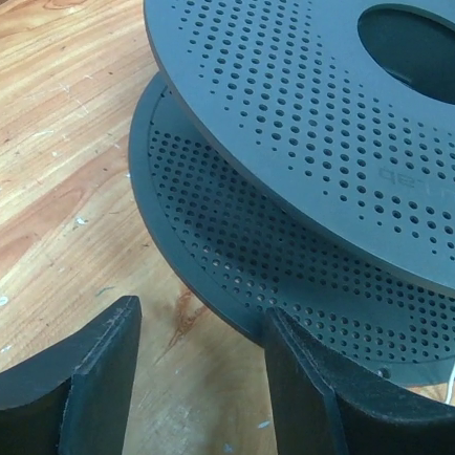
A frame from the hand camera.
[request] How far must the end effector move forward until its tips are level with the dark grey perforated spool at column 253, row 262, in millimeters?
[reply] about 21 millimeters
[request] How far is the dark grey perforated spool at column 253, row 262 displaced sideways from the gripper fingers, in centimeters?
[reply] 1.8 centimeters right
